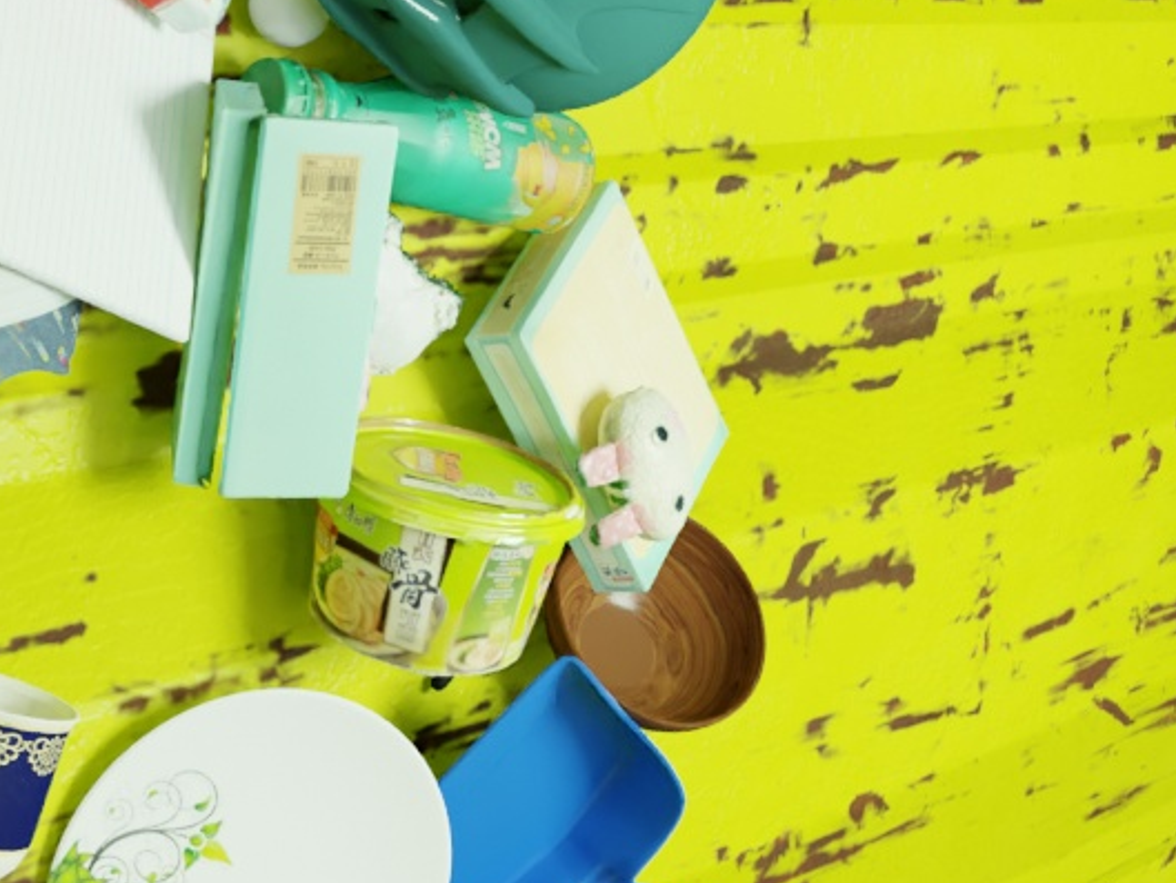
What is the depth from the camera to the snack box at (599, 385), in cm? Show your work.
Edges: (531, 239), (675, 541)
Physical size across the line of sight ≈ 19.2 cm
Size in pixels = √((675 - 531)² + (541 - 239)²) = 335 px
Focal length ≈ 2040 px
Depth = focal length × physical size / size in pixels = 2040 × 19.2 / 335 = 116.9 cm
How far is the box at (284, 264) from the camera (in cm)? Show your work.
Edges: (303, 116), (260, 497)
Physical size across the line of sight ≈ 18.2 cm
Size in pixels = √((303 - 260)² + (497 - 116)²) = 383 px
Depth = focal length × physical size / size in pixels = 2040 × 18.2 / 383 = 96.9 cm
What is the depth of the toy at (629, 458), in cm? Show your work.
Edges: (636, 387), (636, 541)
Physical size across the line of sight ≈ 8.5 cm
Size in pixels = 541 - 387 = 154 px
Depth = focal length × physical size / size in pixels = 2040 × 8.5 / 154 = 112.6 cm
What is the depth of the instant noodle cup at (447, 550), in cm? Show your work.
Edges: (489, 436), (381, 661)
Physical size across the line of sight ≈ 13.2 cm
Size in pixels = √((489 - 381)² + (661 - 436)²) = 250 px
Depth = focal length × physical size / size in pixels = 2040 × 13.2 / 250 = 107.7 cm
